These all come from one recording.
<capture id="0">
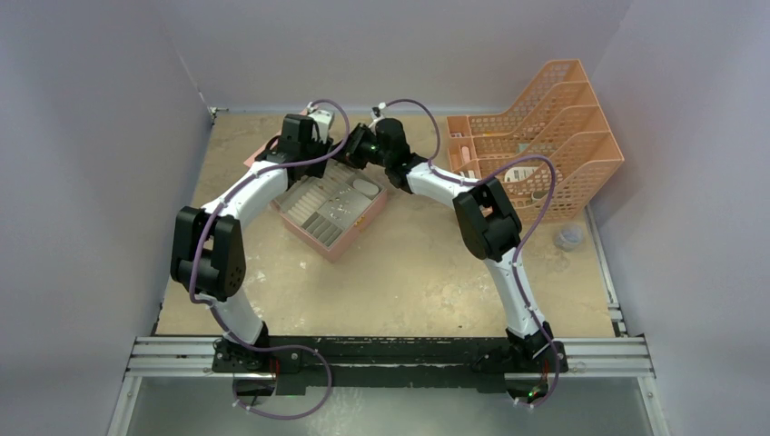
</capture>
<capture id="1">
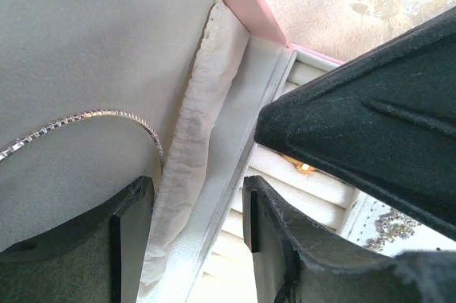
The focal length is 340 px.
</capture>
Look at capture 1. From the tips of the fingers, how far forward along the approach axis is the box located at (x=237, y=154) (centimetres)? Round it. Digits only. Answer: 3
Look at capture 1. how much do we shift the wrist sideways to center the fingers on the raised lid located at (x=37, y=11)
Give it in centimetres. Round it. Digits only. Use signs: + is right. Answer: -3
